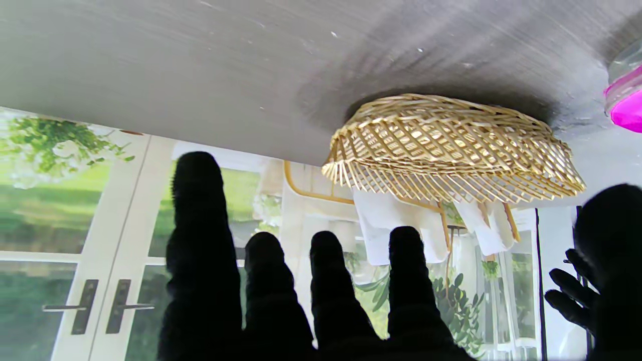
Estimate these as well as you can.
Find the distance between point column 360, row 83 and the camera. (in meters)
It's 0.26 meters away.
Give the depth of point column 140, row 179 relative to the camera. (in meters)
Looks like 0.48 meters.
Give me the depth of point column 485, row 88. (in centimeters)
Depth: 25 centimeters.
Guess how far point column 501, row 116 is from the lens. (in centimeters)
Estimated at 27 centimeters.
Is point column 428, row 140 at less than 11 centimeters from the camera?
No
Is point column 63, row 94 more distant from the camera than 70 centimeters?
No
